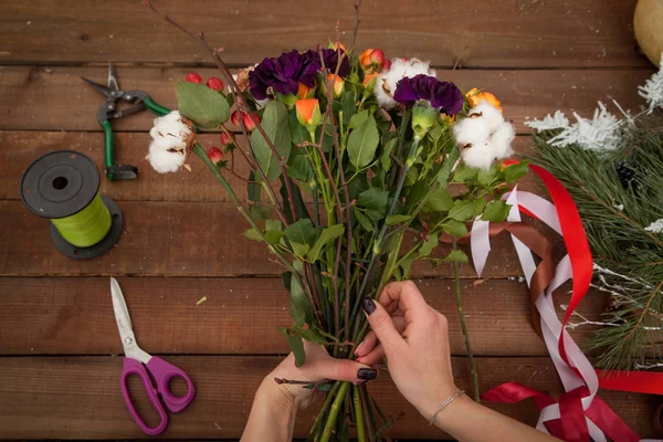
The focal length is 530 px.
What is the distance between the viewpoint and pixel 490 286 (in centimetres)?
77

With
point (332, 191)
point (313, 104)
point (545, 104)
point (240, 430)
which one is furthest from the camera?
point (545, 104)

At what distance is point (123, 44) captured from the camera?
86 cm

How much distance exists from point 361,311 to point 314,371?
0.08 meters

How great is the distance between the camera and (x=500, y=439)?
0.50 metres

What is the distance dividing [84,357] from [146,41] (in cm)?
50

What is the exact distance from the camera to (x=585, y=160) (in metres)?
0.77

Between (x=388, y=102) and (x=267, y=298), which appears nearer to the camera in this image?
(x=388, y=102)

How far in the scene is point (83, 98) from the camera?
83cm

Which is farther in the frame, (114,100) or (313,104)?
(114,100)

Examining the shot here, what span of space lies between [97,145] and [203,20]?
27cm

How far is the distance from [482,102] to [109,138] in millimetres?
569

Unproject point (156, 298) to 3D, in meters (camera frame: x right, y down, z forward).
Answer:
(-0.25, 0.11, 0.75)

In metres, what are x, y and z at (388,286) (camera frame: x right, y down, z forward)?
(0.06, 0.07, 0.54)

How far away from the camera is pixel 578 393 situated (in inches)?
26.8

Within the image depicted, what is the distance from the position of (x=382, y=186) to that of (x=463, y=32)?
0.51 m

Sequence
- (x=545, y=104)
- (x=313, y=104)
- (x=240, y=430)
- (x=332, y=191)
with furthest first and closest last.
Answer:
(x=545, y=104) → (x=240, y=430) → (x=332, y=191) → (x=313, y=104)

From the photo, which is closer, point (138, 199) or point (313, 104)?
point (313, 104)

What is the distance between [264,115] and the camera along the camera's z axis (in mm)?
451

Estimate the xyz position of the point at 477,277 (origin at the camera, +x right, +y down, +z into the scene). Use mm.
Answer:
(211, 82, 768)

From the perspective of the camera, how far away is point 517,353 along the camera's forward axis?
0.75 m

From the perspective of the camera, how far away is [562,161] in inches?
30.5

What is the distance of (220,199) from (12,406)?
15.4 inches
